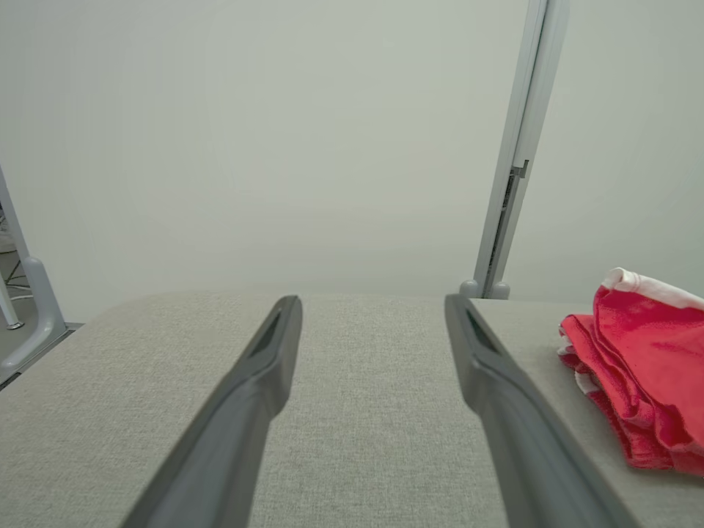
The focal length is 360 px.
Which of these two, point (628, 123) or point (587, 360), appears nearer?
point (587, 360)

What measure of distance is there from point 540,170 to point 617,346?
0.533 m

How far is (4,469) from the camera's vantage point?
0.223m

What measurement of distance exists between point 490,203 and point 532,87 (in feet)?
0.719

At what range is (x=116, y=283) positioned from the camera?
835 millimetres

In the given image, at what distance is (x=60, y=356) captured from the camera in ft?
1.106

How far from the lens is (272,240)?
0.772m

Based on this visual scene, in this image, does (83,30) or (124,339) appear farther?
(83,30)

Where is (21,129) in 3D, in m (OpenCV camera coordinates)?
(-0.620, -0.253, 0.707)

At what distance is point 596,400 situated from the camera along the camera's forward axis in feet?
0.837

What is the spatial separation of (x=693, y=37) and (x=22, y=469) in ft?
3.382

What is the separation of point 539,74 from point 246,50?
20.37 inches

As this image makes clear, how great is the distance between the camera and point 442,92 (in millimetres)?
642

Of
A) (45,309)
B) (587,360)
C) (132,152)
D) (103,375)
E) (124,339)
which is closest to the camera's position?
(587,360)

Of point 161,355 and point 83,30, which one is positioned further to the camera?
point 83,30

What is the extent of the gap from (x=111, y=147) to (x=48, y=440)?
630mm

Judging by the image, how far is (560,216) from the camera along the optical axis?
0.713m

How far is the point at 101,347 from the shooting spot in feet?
1.133

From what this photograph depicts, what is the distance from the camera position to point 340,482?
20.8 cm

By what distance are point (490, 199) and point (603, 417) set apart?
1.752 feet

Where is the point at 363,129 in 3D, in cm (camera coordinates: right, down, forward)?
(2.3, -25.1, 67.6)

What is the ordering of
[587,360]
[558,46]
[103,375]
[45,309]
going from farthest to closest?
[45,309]
[558,46]
[103,375]
[587,360]

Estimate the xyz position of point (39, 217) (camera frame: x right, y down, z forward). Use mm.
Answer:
(-645, -96, 779)
